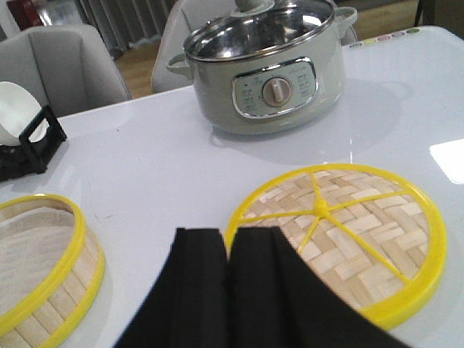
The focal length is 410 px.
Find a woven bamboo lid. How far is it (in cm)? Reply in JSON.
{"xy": [368, 231], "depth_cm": 38.8}
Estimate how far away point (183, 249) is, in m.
0.099
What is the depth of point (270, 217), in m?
0.444
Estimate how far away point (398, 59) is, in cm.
73.3
